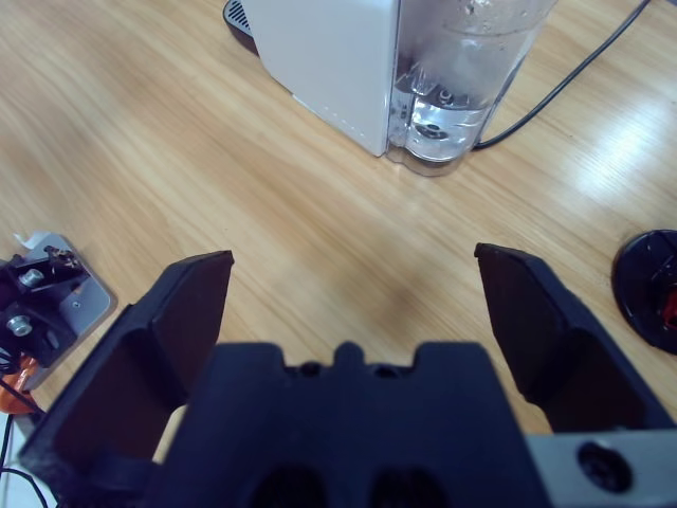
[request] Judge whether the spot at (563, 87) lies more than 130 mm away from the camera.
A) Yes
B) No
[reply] A
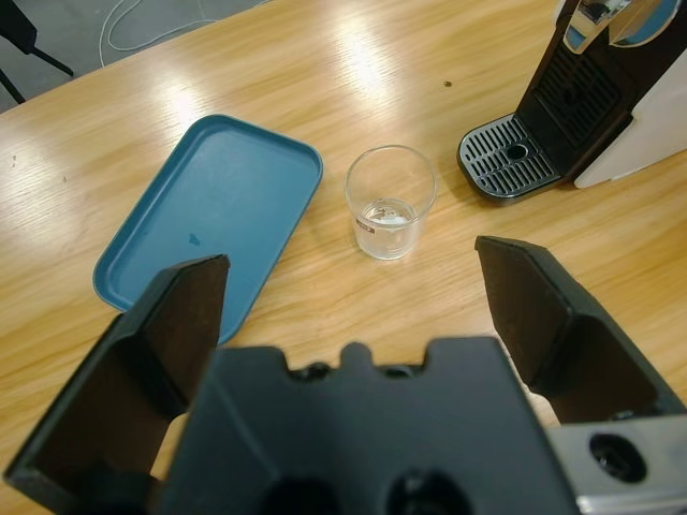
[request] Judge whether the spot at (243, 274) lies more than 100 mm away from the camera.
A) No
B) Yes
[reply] B
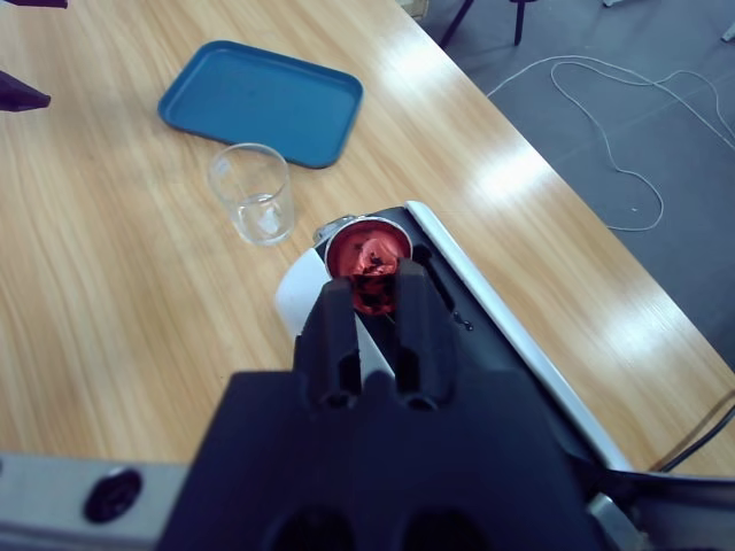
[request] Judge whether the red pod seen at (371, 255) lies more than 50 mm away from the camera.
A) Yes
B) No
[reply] A
